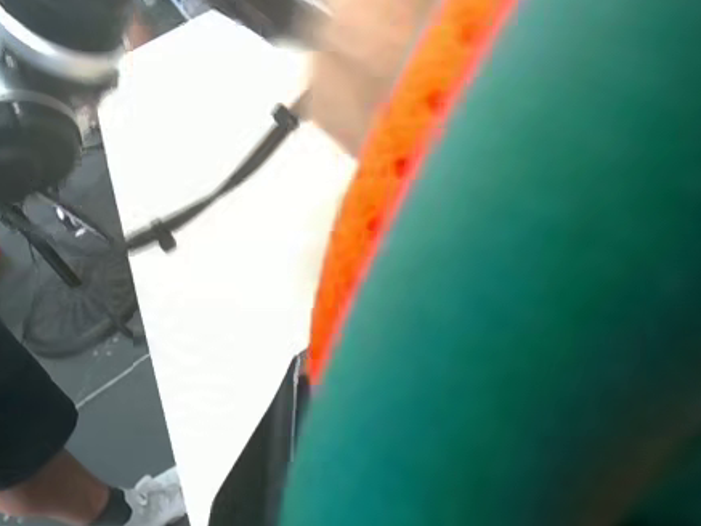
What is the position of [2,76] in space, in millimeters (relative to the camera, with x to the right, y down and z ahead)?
(-148, -79, 268)

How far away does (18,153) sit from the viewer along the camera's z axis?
277 mm

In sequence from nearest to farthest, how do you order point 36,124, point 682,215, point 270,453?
point 682,215 → point 270,453 → point 36,124

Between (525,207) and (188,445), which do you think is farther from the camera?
(188,445)

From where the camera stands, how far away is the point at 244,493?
0.237 ft

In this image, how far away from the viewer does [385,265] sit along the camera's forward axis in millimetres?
61

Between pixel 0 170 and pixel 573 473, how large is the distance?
11.35 inches

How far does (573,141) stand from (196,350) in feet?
1.021

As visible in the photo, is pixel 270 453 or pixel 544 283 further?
pixel 270 453

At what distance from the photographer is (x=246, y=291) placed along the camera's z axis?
0.366 m

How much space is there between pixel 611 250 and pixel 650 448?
21mm

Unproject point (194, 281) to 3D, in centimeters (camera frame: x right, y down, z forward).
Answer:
(-9.5, 1.1, 38.3)

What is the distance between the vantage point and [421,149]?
2.47 inches

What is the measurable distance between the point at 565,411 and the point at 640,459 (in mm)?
12

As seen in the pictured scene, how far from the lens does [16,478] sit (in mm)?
734

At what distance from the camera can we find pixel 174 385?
1.057 ft

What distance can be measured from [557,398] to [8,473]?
831 mm

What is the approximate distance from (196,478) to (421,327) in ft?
0.814

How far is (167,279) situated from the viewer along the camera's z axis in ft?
1.280

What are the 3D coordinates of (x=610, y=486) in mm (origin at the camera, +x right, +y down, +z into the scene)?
(25, 21, 60)

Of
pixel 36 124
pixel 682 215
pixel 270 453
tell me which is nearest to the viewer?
pixel 682 215

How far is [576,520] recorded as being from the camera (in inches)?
2.34

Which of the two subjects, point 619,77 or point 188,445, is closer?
point 619,77
